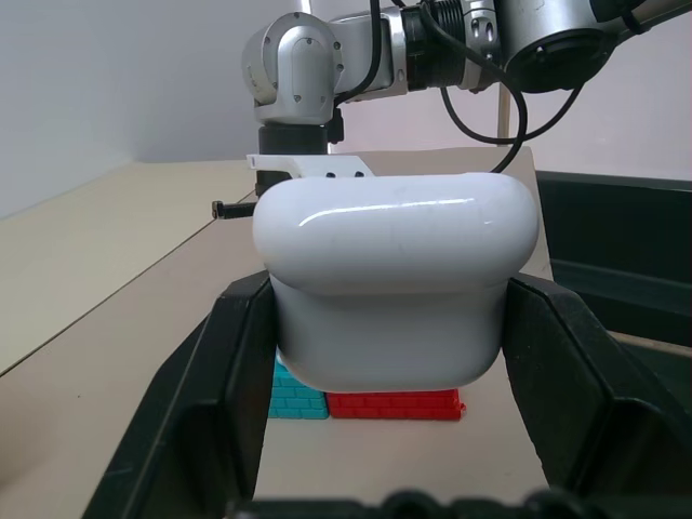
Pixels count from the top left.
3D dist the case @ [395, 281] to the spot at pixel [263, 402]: 3 cm.
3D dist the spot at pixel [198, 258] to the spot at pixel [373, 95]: 25 cm.
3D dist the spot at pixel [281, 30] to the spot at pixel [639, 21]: 22 cm.
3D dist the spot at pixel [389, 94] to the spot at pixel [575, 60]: 12 cm.
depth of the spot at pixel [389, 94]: 31 cm.
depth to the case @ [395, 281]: 8 cm.
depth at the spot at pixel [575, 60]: 27 cm.
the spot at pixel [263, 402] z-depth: 8 cm.
